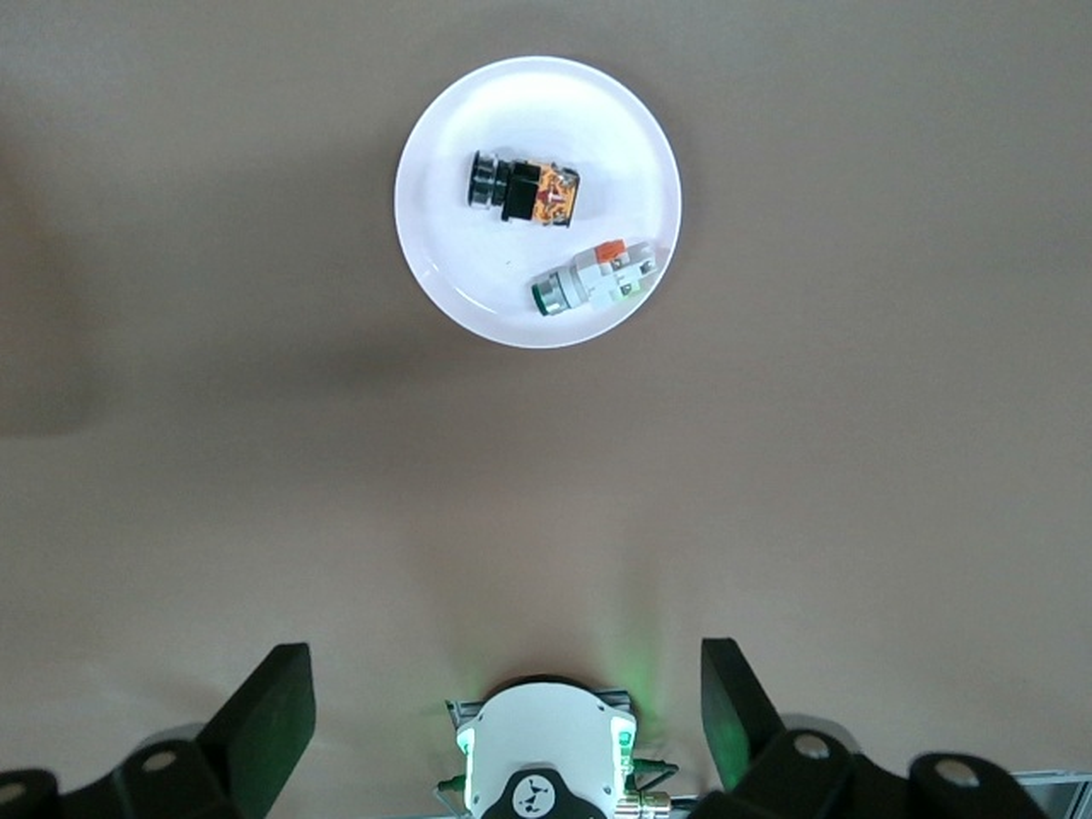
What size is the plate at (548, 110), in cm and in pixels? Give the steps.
Actual size ≈ 18.3 cm
Edge pixels: (537, 57), (537, 347)
Apparent size = 347 − 57 = 290 px
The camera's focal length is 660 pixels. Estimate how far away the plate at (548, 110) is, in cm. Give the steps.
Depth = focal length × actual size ÷ apparent size = 660 × 18.3 ÷ 290 = 41.6 cm
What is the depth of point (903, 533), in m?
0.57
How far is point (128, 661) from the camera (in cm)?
65.1
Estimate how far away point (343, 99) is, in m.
0.41
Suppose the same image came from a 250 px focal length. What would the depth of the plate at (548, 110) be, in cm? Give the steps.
Depth = focal length × actual size ÷ apparent size = 250 × 18.3 ÷ 290 = 15.8 cm
